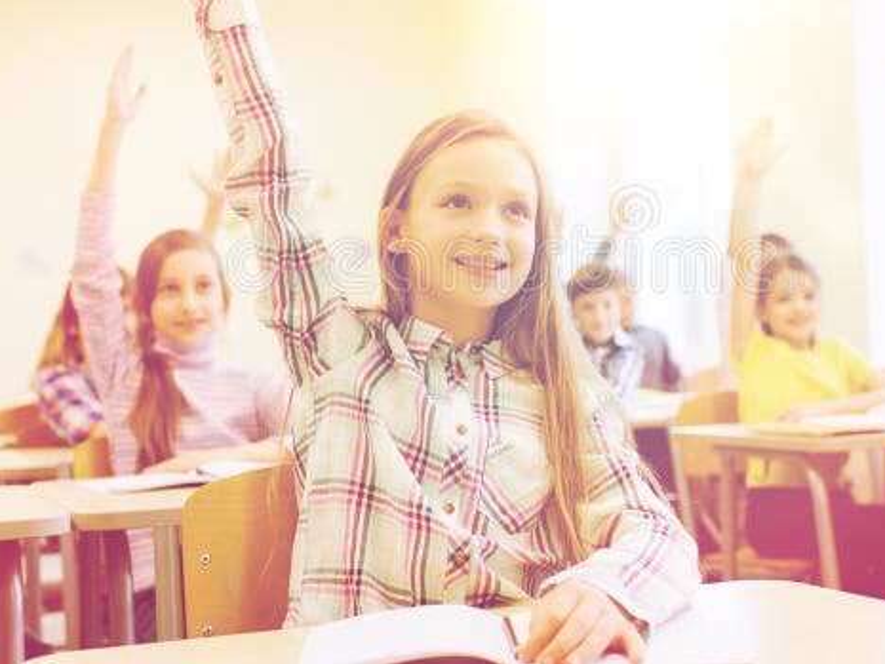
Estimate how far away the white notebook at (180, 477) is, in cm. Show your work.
Endpoints: (90, 490), (277, 464)
True size: about 31.7 cm
Size in the image = sqrt((277 - 90)^2 + (490 - 464)^2) = 189 px
Focal length: about 1310 px
Depth = focal length * true size / size in the image = 1310 * 31.7 / 189 = 219.7 cm
